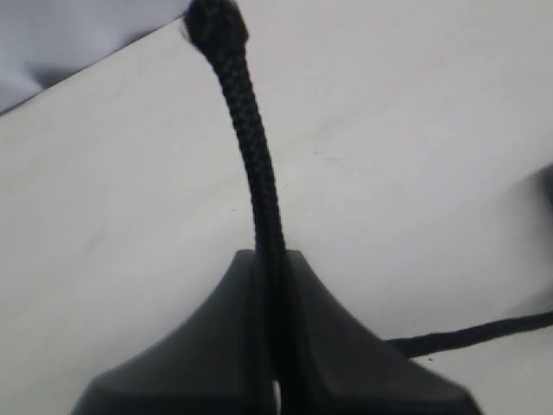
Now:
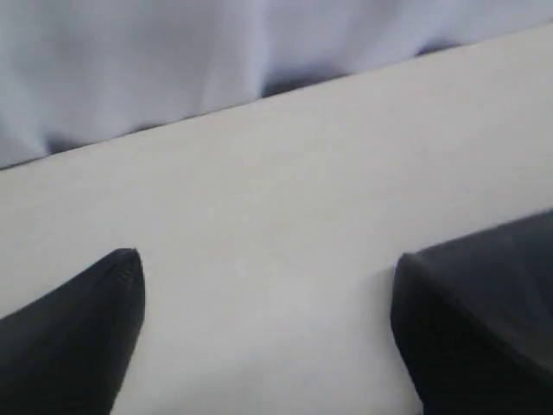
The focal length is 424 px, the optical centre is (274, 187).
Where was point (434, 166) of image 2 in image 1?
[507, 16]
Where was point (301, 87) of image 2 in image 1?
out of view
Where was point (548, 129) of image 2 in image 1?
out of view
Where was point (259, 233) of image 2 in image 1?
[306, 136]
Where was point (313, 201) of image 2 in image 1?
[363, 88]
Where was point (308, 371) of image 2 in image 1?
[381, 276]
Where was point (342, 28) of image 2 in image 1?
out of view
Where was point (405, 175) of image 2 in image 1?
[472, 33]
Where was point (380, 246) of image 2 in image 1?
[448, 129]
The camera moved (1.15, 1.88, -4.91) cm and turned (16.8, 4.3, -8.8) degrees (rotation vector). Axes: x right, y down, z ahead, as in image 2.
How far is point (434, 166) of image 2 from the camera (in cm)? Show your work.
Match in image 1: (507, 16)
Lens distortion: small
Without the rotation = (507, 16) rotated by (-16.8, -4.3, 8.8) degrees = (467, 183)
Shift in x = 467 − 434 = 33 px
Pixels from centre = 467 − 274 = 193 px
Depth = (focal length × move right − pixels from centre × move ahead) ÷ shift = (424 × 1.15 − 193 × (-4.91)) ÷ 33 = (487.6 − (-947.63)) ÷ 33 = 1435.23 ÷ 33 = 43.5 cm
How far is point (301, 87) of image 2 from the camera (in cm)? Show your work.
Match in image 1: out of view, so can't triangulate
Estimated depth ≈ 46.5 cm
